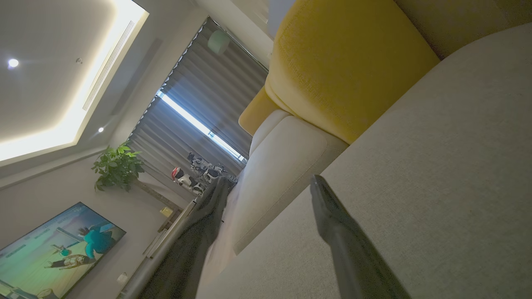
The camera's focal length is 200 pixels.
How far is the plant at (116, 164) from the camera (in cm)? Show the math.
Real size ≈ 63.3 cm
Edges: (114, 149), (121, 188)
Size in the image = √((121 - 114)² + (188 - 149)²) = 40 px
Distance from the camera = focal length · real size / size in the image = 200 · 63.3 / 40 = 316.5 cm
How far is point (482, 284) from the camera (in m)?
0.140
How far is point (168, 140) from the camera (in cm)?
391.7
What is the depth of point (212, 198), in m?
0.093
